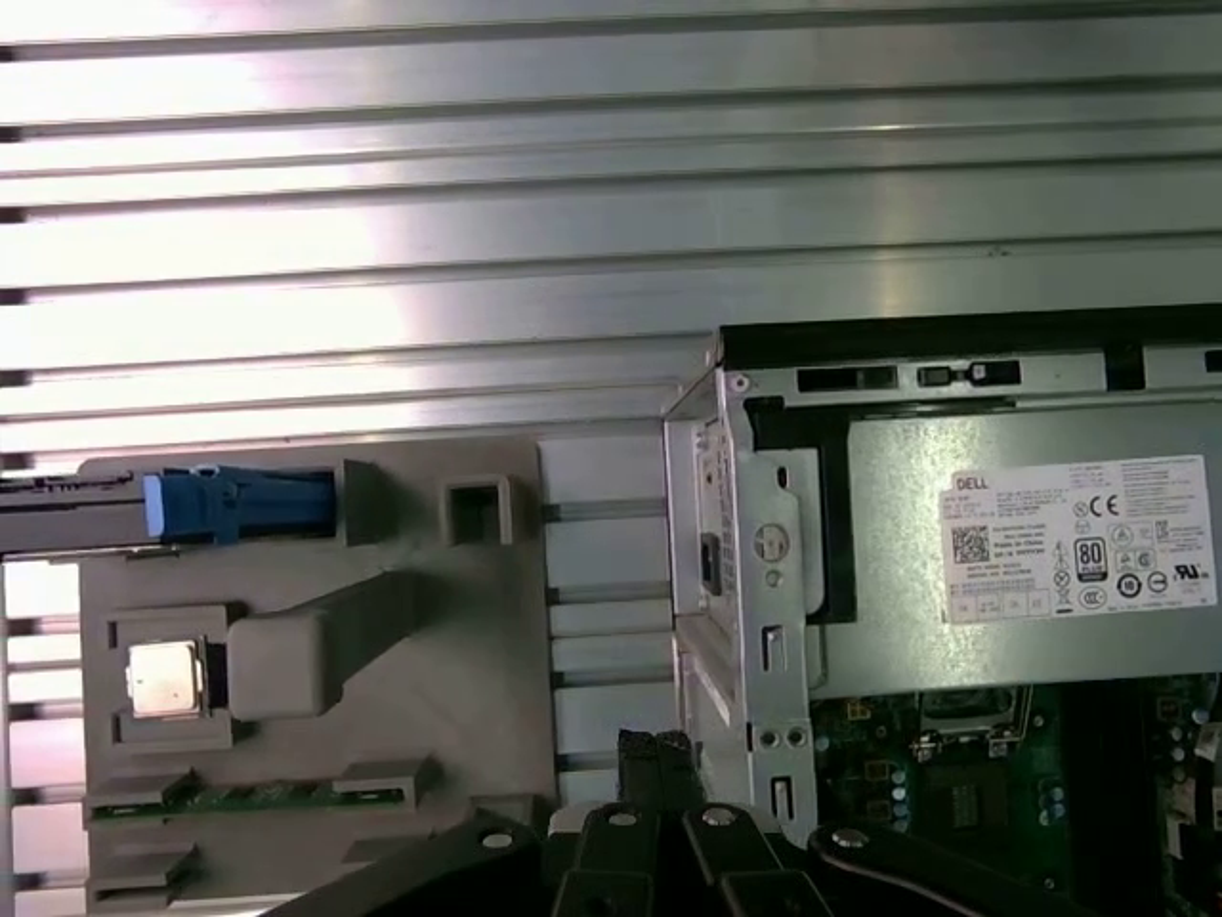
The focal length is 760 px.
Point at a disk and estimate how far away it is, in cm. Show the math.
Location: (239, 505)
Edge pixels: (238, 469), (238, 541)
Span in pixels = 541 - 469 = 72 px
Real span ~ 2.4 cm
Distance from the camera = focal length * real span / span in pixels = 760 * 2.4 / 72 = 25.3 cm
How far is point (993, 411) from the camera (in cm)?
20.7
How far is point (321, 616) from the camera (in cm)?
22.2
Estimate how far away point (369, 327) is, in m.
0.36
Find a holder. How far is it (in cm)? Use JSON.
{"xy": [480, 633], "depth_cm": 35.4}
